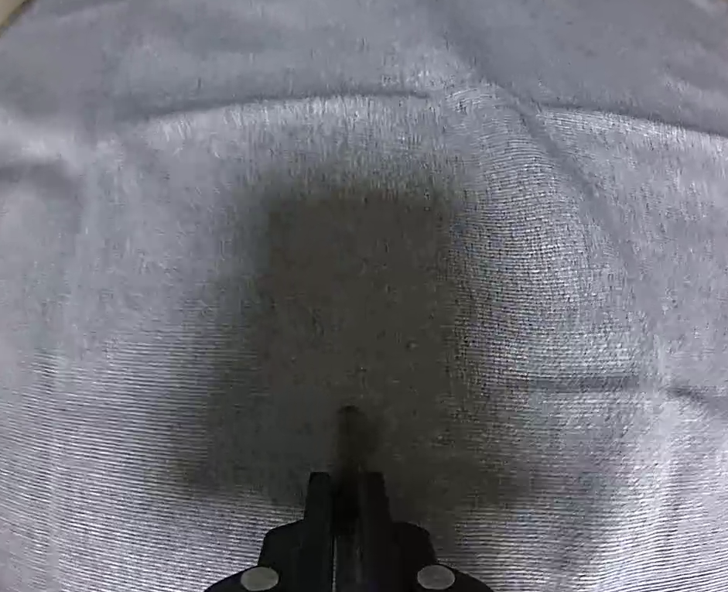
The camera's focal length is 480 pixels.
- Which is at a greater distance from the camera, the slim dark metal rod at (349,433) or point (435,243)?
a. point (435,243)
b. the slim dark metal rod at (349,433)
- a
- Which is more close to camera, point (53,275) or point (377,446)?
a. point (377,446)
b. point (53,275)
- a
- What depth would a depth sensor at the camera report for point (303,412)?
a. 6.7 centimetres
b. 13.1 centimetres
c. 9.4 centimetres
d. 4.8 centimetres
- b
- Point (96,71) is how far from the camera?
a. 37.9 centimetres
b. 18.8 centimetres
- b
- Estimate depth: point (507,320).
a. 14.1 centimetres
b. 24.0 centimetres
- a
- How far from the camera would you say point (567,532) is?
a. 11.8 centimetres
b. 5.6 centimetres
c. 24.9 centimetres
- a
- Measure the straight-line distance from point (507,320) to the slim dark metal rod at (349,433).
a. 3.3 centimetres
b. 5.8 centimetres
- b
- how far point (53,275) from point (377,446)
a. 6.4 centimetres
b. 13.1 centimetres
- b
